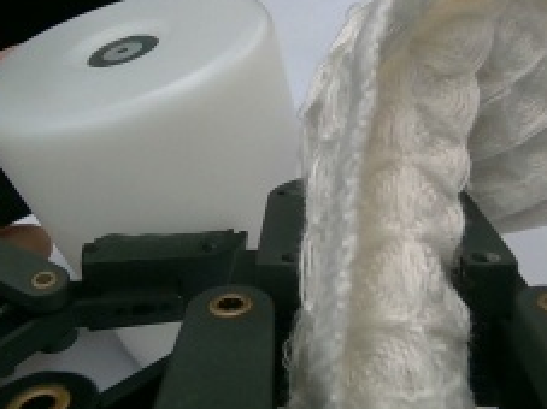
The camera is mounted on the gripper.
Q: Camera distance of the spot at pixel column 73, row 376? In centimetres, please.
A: 6.3cm.
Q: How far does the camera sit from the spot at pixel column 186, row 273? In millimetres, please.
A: Somewhere near 132mm.
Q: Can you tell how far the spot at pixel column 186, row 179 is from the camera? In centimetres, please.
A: I'd say 14.2cm.
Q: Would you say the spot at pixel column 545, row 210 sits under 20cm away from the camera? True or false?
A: True.
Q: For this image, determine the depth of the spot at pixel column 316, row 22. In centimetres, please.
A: 43.9cm, roughly.
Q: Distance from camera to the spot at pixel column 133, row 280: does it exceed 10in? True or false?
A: False.
